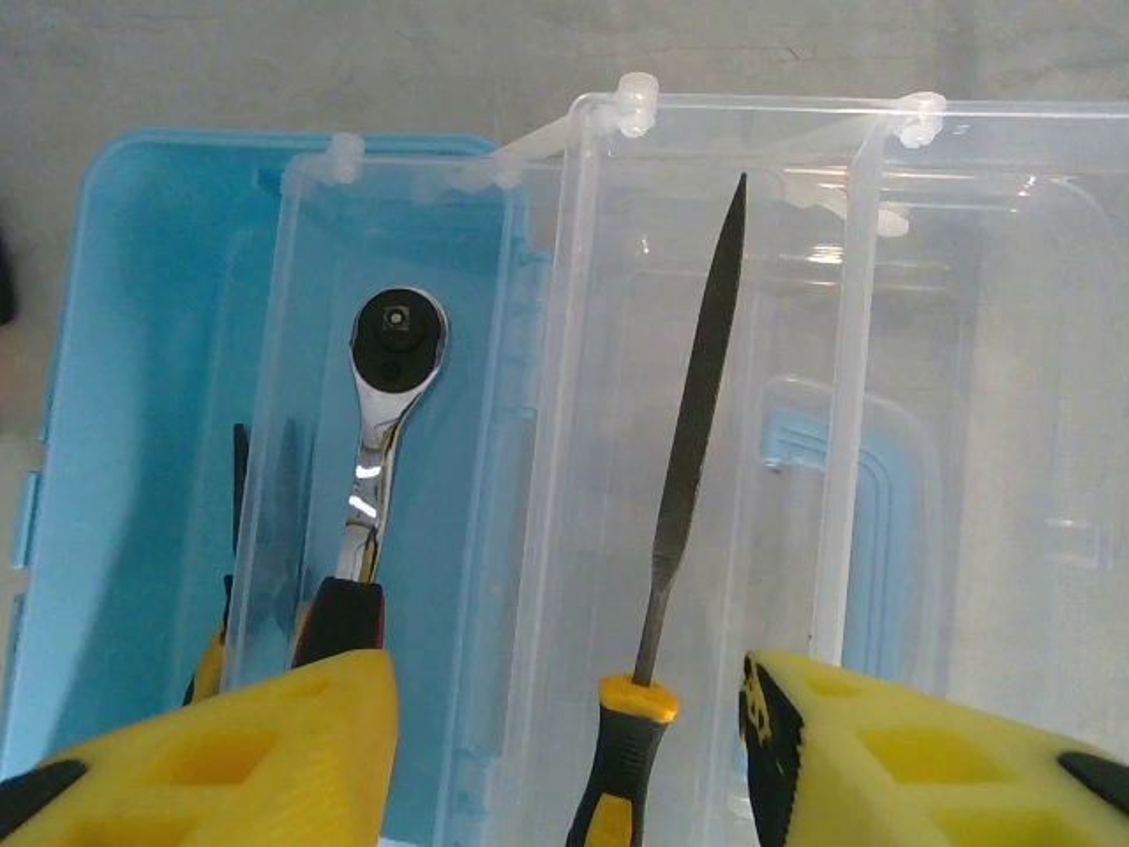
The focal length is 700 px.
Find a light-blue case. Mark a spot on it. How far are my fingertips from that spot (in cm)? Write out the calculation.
Where the fingertips would meet: at (567, 687), depth ~ 9.3 cm
Light-blue case: at (122, 353), depth ~ 24.9 cm
Ahead = object depth - fingertip depth = 24.9 - 9.3 = 15.6 cm
Right of the fingertips ~ -15.9 cm
Down from the fingertips ~ -6.1 cm
Total distance = sqrt(ahead**2 + right**2 + down**2) = sqrt(15.6**2 + (-15.9)**2 + (-6.1)**2) = 23.1 cm
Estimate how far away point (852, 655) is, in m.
0.247
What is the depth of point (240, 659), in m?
0.183
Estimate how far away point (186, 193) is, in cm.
25.5
